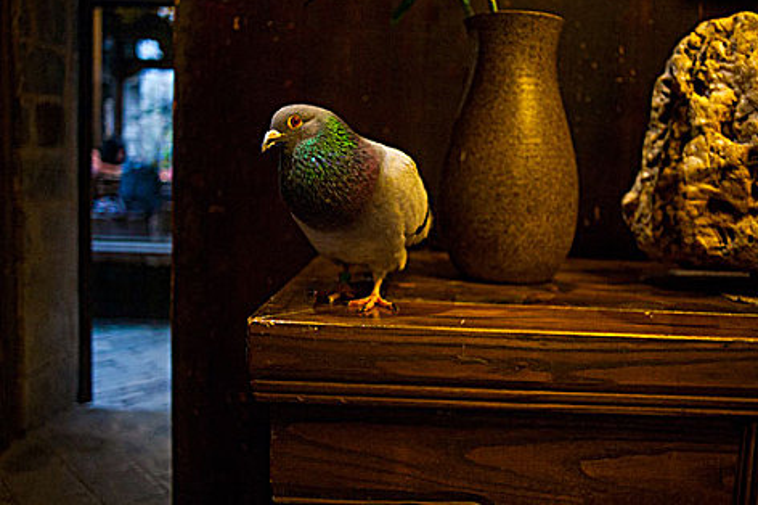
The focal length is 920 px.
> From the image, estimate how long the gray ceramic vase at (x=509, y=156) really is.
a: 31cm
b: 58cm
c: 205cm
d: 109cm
a
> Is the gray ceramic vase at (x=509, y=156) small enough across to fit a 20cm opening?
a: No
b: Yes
b
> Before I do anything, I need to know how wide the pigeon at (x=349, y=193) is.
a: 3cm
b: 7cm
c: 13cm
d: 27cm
c
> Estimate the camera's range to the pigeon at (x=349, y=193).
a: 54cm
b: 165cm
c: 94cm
c
